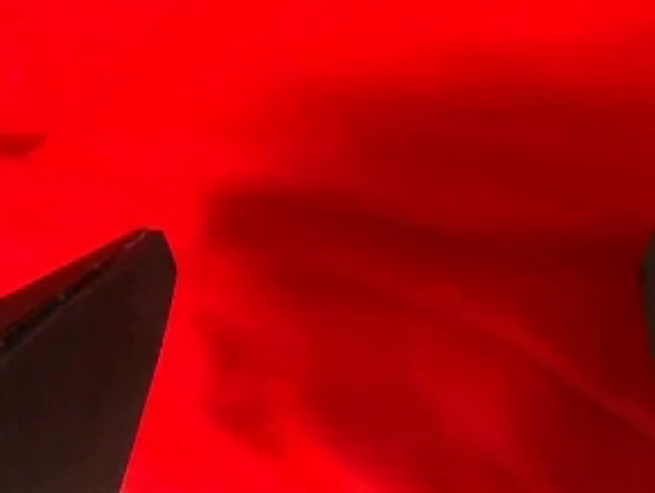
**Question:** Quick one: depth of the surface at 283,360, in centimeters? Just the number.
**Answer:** 19.9

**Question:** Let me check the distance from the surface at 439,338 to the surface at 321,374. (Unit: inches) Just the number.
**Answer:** 1.2

